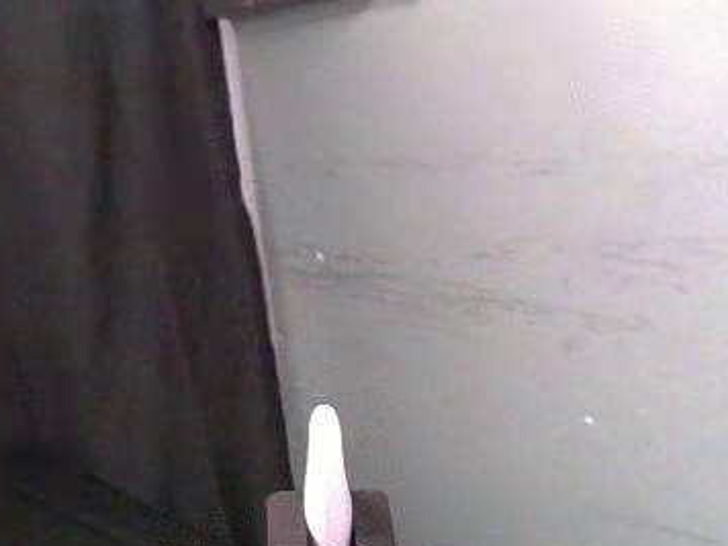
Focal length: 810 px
the surface at (557,322) camera depth: 0.795m
range to the surface at (119,334): 0.983m
the surface at (675,414) range from camera: 0.745m
Euclidean the surface at (131,391)–the surface at (557,322): 0.528m
